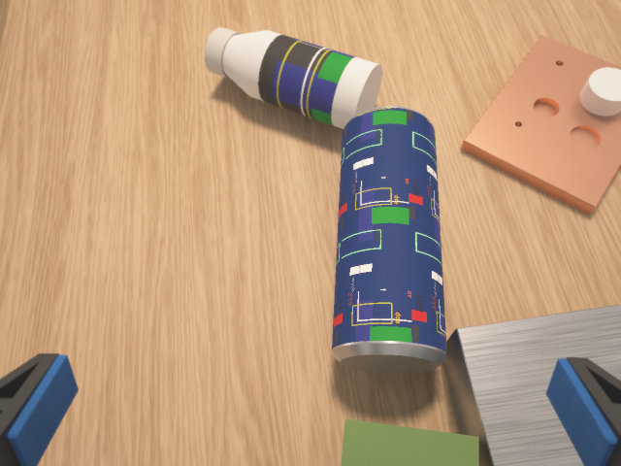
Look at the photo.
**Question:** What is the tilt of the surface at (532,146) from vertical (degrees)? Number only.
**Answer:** 90

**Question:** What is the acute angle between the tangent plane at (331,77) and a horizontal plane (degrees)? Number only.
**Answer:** 23

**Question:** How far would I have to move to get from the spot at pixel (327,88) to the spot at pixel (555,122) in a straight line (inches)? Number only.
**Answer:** 5.6

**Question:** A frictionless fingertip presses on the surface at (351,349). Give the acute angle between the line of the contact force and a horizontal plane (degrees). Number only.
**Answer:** 31

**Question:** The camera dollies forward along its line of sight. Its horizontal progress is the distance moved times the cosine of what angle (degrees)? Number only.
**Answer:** 64

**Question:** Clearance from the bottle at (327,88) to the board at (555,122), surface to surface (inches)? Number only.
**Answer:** 2.4

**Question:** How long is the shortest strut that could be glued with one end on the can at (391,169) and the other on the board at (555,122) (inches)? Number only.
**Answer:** 1.0

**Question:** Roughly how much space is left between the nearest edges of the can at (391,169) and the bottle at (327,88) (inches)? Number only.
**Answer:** 0.3

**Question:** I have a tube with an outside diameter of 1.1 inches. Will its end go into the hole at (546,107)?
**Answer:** No

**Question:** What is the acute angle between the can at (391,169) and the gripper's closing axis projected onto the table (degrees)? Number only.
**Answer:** 87

